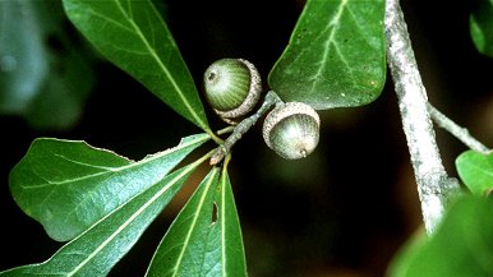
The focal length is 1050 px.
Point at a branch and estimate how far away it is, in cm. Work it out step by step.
Pixel: (456, 130)
Endpoints: (428, 109), (488, 152)
Apparent size = sqrt((488 - 428)^2 + (152 - 109)^2) = 74 px
Physical size ≈ 1.5 cm
Distance = focal length * physical size / apparent size = 1050 * 1.5 / 74 = 21.3 cm
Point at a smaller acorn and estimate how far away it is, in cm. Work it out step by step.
Pixel: (233, 88)
Endpoints: (231, 59), (234, 123)
Apparent size = sqrt((234 - 231)^2 + (123 - 59)^2) = 64 px
Physical size ≈ 1.3 cm
Distance = focal length * physical size / apparent size = 1050 * 1.3 / 64 = 21.3 cm
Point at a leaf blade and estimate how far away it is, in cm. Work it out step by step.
Pixel: (83, 180)
Endpoints: (14, 198), (206, 139)
Apparent size = sqrt((206 - 14)^2 + (198 - 139)^2) = 201 px
Physical size ≈ 4.1 cm
Distance = focal length * physical size / apparent size = 1050 * 4.1 / 201 = 21.4 cm
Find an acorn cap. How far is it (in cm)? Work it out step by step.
Pixel: (291, 130)
Endpoints: (267, 144), (317, 115)
Apparent size = sqrt((317 - 267)^2 + (144 - 115)^2) = 58 px
Physical size ≈ 1.2 cm
Distance = focal length * physical size / apparent size = 1050 * 1.2 / 58 = 21.7 cm
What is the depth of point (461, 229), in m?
0.142
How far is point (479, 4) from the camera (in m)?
0.235
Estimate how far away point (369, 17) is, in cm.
18.4
